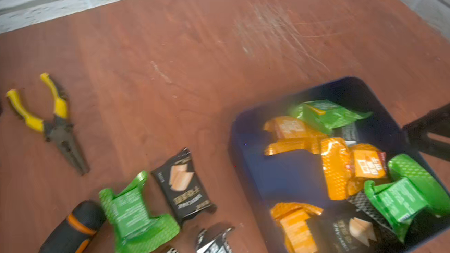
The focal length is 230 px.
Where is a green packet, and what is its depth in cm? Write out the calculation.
Position in the image: (143, 232)
Edge pixels: (116, 195), (150, 252)
Apparent size = √((150 − 116)² + (252 − 195)²) = 66 px
Real size ≈ 7.0 cm
Depth = focal length × real size ÷ apparent size = 230 × 7.0 ÷ 66 = 24.4 cm
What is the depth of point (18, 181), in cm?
27.7
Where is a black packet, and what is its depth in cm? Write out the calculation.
Position in the image: (175, 176)
Edge pixels: (169, 159), (197, 213)
Apparent size = √((197 − 169)² + (213 − 159)²) = 61 px
Real size ≈ 7.5 cm
Depth = focal length × real size ÷ apparent size = 230 × 7.5 ÷ 61 = 28.3 cm
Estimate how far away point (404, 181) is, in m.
0.26
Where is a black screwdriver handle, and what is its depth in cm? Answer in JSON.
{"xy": [65, 243], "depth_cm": 22.2}
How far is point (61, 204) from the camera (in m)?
0.27
